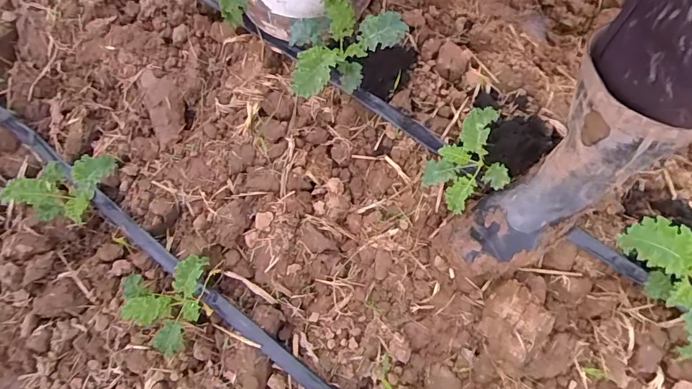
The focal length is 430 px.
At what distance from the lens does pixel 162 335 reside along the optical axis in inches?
21.51

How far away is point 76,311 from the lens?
642 mm

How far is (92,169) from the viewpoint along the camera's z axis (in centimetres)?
59.1

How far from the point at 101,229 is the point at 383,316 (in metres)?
0.47

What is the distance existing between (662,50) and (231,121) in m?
0.55

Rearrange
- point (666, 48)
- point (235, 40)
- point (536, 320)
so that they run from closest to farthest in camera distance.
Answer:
point (666, 48), point (536, 320), point (235, 40)

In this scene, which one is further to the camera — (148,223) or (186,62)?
(186,62)

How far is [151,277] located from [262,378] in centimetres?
22.6

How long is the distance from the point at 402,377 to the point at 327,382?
10.1 cm

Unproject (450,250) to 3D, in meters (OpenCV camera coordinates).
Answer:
(0.135, 0.073, 0.558)

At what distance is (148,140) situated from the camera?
0.71 metres

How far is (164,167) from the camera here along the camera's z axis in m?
0.69

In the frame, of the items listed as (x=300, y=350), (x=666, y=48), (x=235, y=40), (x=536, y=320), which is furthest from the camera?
(x=235, y=40)

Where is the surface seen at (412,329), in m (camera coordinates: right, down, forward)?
(0.094, 0.192, 0.612)

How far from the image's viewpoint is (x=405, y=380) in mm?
583

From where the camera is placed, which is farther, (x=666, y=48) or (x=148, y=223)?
(x=148, y=223)

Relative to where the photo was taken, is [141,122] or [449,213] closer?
[449,213]

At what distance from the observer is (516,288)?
54.8cm

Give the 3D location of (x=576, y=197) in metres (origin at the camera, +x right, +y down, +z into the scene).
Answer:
(0.281, 0.003, 0.527)

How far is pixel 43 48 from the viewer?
0.79 metres

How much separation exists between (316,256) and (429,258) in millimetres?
165

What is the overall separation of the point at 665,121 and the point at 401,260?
1.206 ft

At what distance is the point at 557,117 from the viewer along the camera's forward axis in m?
0.66
